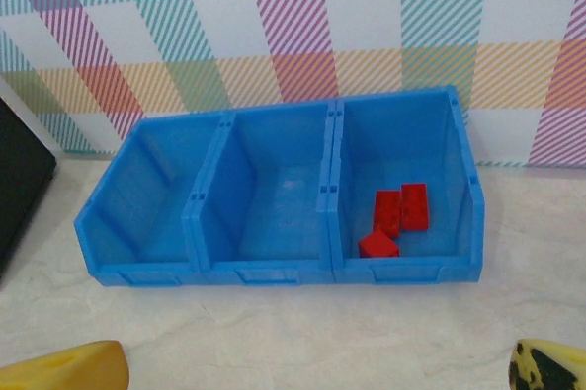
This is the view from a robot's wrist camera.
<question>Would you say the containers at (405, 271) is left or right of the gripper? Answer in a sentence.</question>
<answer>To reach the containers at (405, 271), the hand has to go right.</answer>
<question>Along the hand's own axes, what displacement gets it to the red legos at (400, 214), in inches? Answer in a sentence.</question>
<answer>The hand-frame displacement from the fingertips to the red legos at (400, 214) is 4.3 inches to the right, 5.6 inches down and 14.6 inches forward.</answer>
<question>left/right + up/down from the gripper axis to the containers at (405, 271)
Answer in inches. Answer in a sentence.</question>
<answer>Aligning the claw with the containers at (405, 271) in the gripper's own frame takes 3.8 inches to the right and 6.3 inches down.</answer>
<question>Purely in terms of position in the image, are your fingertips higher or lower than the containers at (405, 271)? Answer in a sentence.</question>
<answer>The fingertips are lower in the image.</answer>
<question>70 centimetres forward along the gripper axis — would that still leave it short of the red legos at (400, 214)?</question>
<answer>no</answer>
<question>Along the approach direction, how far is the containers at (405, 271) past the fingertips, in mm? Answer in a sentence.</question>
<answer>Along the gripper's pointing direction, the containers at (405, 271) lies ahead of the fingertips by 272 millimetres.</answer>
